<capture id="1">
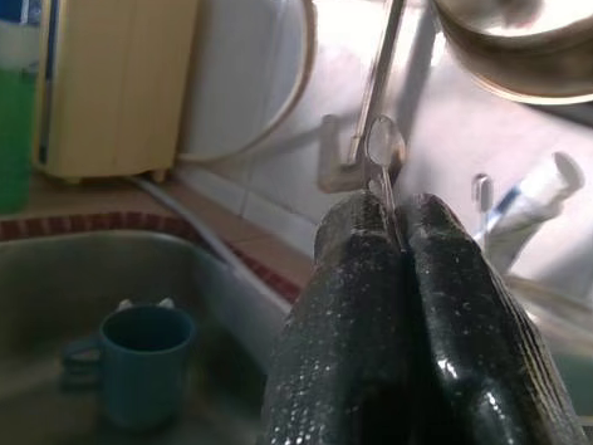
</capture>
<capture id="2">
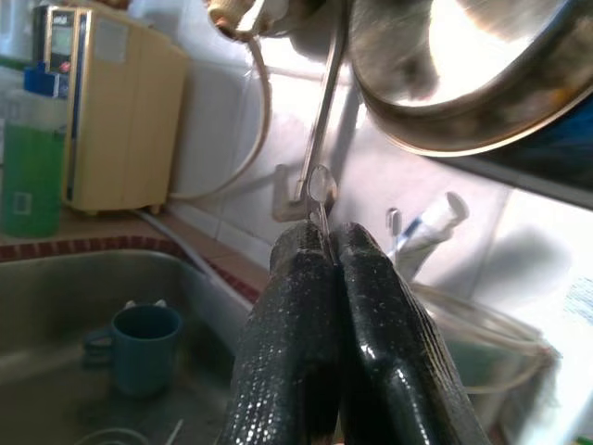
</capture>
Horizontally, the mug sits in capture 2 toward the left.
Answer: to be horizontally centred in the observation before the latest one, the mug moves right.
